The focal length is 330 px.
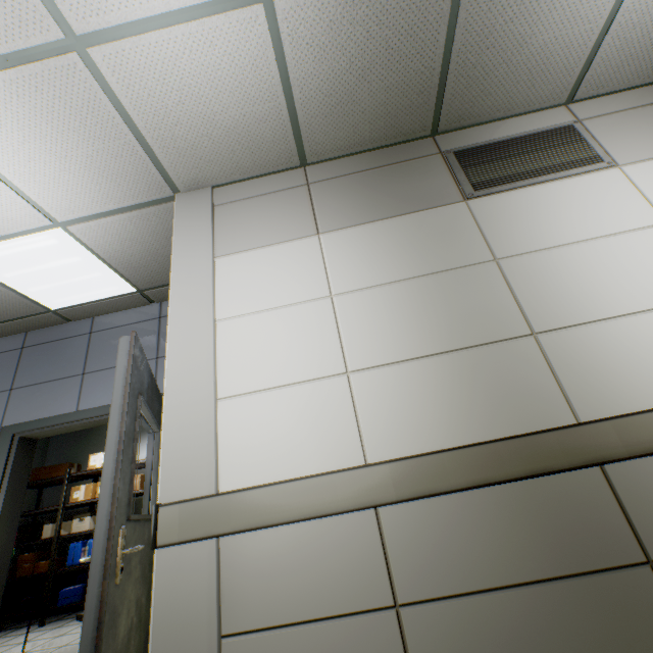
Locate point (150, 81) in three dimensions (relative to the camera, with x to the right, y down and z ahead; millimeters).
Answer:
(-1005, -1401, 1864)

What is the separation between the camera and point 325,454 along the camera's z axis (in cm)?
160

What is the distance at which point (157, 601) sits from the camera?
4.60 ft

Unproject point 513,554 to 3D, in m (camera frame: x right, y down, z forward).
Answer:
(0.77, 0.94, 1.34)

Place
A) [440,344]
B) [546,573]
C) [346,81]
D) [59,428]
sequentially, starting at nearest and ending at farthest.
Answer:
[546,573] → [440,344] → [346,81] → [59,428]

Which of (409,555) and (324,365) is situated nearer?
(409,555)

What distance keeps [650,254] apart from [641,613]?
1723 mm

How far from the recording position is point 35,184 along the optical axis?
7.47 ft

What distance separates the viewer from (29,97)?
1836 millimetres

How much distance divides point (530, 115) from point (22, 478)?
215 inches

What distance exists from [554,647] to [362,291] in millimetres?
1715

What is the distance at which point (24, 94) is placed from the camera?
1820mm

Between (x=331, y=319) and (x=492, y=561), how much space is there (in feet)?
4.37

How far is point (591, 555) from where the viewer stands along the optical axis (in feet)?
4.28

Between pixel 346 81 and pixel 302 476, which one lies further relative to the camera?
pixel 346 81

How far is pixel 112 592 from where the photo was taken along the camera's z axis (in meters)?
1.41

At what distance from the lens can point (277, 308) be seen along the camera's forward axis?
2004 mm

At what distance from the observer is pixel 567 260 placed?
1885 millimetres

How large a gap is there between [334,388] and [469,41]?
2207 mm

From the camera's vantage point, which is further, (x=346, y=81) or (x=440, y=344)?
(x=346, y=81)

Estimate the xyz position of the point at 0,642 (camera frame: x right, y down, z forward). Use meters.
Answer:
(-4.59, 4.44, 4.59)

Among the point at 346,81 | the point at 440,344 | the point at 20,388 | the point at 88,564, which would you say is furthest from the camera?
the point at 88,564

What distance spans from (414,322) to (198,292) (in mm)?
1359
